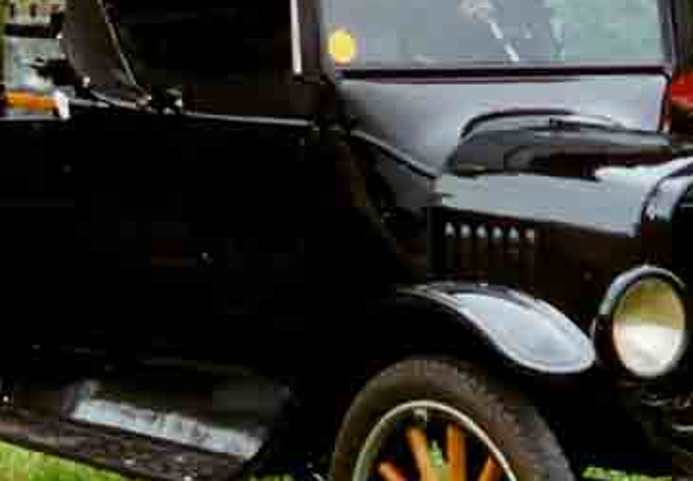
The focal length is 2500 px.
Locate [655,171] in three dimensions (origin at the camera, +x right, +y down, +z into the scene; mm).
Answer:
(690, -154, 5567)

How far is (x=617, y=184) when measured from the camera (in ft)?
18.2

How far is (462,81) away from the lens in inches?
245

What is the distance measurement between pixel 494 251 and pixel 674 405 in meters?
0.55

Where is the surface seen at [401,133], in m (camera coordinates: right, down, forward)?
(0.13, -0.26, 6.03)

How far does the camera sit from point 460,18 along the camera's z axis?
6.32 metres

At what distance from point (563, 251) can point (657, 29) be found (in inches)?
48.7

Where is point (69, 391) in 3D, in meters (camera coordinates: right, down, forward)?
(-0.74, 0.40, 6.71)

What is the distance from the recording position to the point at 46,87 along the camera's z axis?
734 cm

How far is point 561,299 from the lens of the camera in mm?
5577

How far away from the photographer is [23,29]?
294 inches

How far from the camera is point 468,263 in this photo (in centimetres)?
579

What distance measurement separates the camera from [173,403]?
6.40 meters

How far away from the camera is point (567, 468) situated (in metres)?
5.14

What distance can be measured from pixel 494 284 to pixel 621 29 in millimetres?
1238
